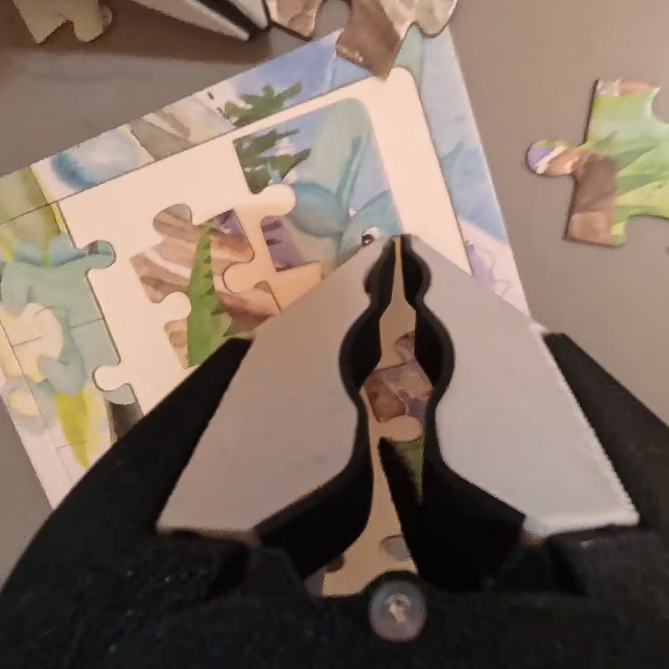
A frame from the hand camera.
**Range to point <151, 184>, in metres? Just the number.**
0.183

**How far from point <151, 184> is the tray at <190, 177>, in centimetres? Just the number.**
1.6

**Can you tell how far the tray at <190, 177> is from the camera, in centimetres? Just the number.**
17.7

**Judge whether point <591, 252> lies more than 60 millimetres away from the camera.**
yes

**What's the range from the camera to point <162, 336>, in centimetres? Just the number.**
20.0

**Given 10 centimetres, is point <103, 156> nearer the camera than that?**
no

